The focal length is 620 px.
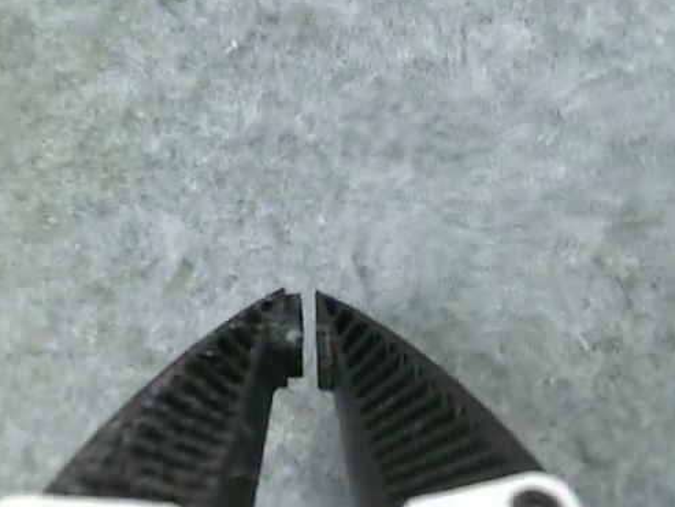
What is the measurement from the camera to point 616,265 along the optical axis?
16.6cm

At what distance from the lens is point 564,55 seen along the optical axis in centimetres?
17.8

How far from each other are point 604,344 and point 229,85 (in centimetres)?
12.0

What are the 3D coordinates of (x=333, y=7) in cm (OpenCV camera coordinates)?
(-0.1, -7.0, 17.4)

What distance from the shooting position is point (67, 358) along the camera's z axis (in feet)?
0.484

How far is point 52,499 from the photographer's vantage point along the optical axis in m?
0.080

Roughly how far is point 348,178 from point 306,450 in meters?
0.068

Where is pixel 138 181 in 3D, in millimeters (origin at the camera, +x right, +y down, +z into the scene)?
(-50, -18, 158)

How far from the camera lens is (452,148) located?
168 mm

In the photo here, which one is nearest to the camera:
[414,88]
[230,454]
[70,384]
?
[230,454]

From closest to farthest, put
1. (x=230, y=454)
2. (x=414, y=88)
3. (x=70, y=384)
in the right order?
(x=230, y=454) → (x=70, y=384) → (x=414, y=88)

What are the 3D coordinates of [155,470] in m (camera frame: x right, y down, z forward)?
(-0.025, 0.030, 0.088)

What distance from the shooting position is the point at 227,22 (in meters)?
0.170

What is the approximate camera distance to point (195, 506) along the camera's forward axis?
0.269 ft

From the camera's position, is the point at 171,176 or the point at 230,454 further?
the point at 171,176

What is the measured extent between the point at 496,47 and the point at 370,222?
0.215ft

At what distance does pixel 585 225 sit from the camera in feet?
0.550

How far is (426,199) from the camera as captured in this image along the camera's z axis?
164 millimetres

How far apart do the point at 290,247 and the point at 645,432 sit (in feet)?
0.331

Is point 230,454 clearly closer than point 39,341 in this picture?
Yes

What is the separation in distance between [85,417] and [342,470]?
60 millimetres

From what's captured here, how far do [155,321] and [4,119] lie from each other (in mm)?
65
